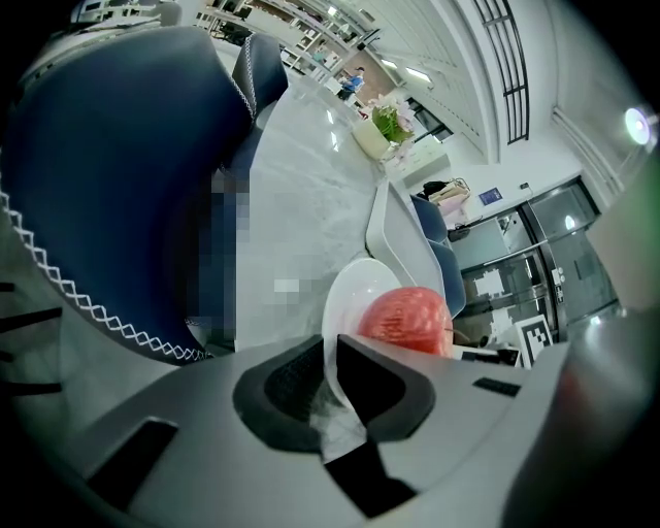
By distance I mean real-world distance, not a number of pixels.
How far off is pixel [312, 194] from pixel [292, 331]?
Roughly 16.7 centimetres.
How far off is pixel [284, 210] from pixel [356, 254]?
Roughly 11.6 centimetres.
How far off is pixel [454, 161] from pixel [263, 279]?
Roughly 474.7 centimetres.
Which is the more distant of pixel [263, 279] and pixel [284, 210]?
Pixel [284, 210].
Pick the farther one: pixel [401, 187] or pixel [454, 161].
Pixel [454, 161].
depth check: pixel [292, 331] vs pixel [356, 254], which is farther
Pixel [356, 254], I'd say.
Give me the range from the camera to pixel [312, 194].
Approximately 19.7 centimetres.
